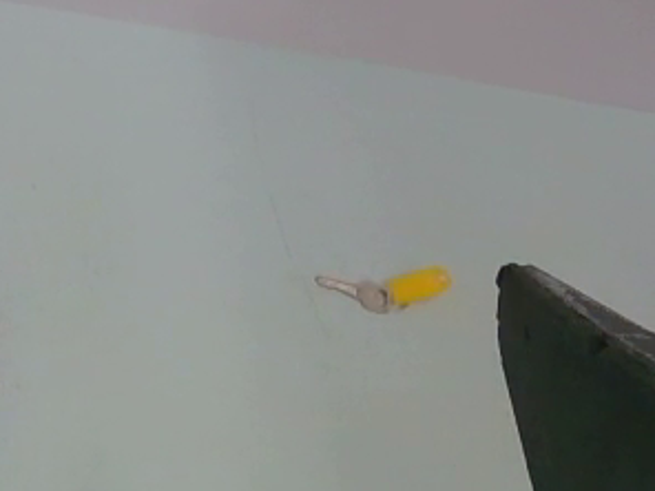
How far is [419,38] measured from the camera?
0.825 metres

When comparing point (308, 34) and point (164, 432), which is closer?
point (164, 432)

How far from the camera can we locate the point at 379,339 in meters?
0.569

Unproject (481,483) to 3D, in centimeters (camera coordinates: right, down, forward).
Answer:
(8.6, 13.5, 51.1)

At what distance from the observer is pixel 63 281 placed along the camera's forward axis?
1.689 ft

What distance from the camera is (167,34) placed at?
29.81 inches

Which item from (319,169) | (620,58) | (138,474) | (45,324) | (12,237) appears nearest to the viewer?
(138,474)

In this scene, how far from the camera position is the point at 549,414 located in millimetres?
130

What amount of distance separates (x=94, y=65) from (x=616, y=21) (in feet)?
1.660

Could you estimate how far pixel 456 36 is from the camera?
2.726 feet

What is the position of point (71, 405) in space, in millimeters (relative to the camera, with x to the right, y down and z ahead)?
(-136, 85, 456)

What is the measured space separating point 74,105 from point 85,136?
38 millimetres

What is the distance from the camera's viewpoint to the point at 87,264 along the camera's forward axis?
531mm

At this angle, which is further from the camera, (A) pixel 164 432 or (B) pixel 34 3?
(B) pixel 34 3

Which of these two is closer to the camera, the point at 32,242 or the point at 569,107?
the point at 32,242

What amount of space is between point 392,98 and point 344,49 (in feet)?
0.228

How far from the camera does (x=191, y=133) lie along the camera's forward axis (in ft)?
2.170

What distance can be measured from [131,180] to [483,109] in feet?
1.255

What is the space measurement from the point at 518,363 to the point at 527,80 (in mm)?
784

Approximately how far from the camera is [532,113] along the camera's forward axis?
33.91 inches

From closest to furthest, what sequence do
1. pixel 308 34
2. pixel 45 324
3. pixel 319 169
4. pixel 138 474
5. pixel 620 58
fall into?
1. pixel 138 474
2. pixel 45 324
3. pixel 319 169
4. pixel 308 34
5. pixel 620 58

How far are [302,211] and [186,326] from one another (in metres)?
0.151

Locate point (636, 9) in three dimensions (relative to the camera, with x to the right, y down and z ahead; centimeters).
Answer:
(29.8, -22.9, 84.9)
